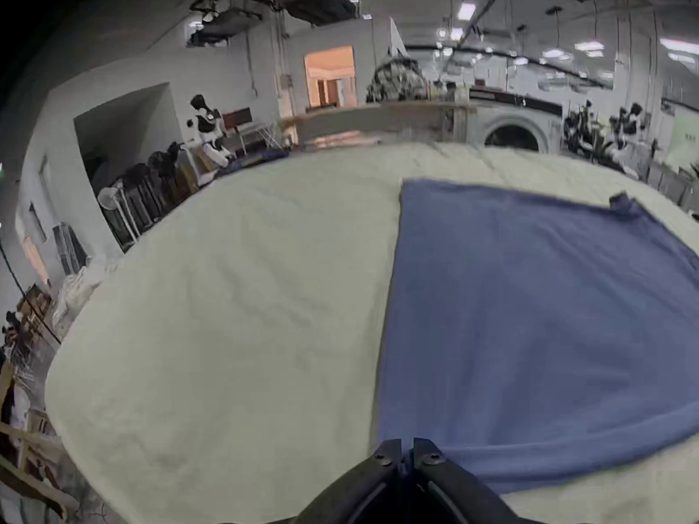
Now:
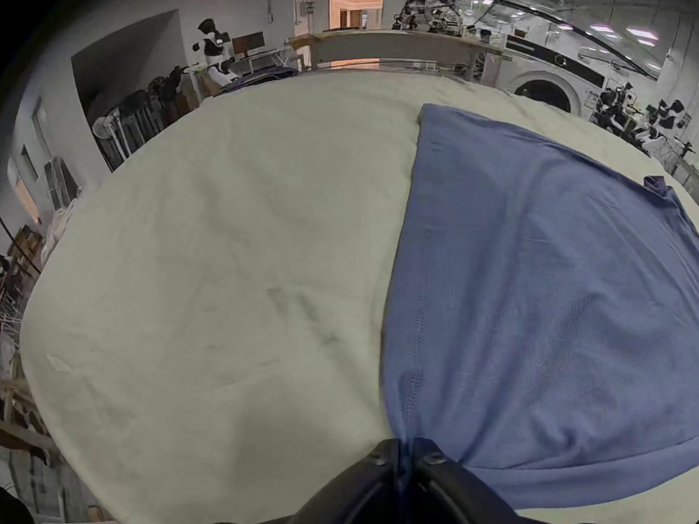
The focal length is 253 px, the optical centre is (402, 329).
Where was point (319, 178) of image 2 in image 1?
[324, 260]
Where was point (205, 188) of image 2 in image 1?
[226, 270]
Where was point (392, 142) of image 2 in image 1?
[379, 221]
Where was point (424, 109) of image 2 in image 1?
[403, 185]
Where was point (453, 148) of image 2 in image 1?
[430, 219]
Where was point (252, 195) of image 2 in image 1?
[270, 277]
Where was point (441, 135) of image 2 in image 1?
[420, 207]
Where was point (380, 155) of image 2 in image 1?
[371, 235]
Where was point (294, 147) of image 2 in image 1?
[298, 232]
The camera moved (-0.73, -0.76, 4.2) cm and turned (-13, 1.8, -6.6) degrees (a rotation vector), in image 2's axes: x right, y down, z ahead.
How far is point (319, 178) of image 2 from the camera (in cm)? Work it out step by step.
Same point in image 1: (324, 260)
Lens distortion: too large to triangulate
Estimated depth ≈ 18.4 cm
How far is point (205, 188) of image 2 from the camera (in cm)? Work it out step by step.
Same point in image 1: (226, 270)
Lens distortion: too large to triangulate
Estimated depth ≈ 17.6 cm
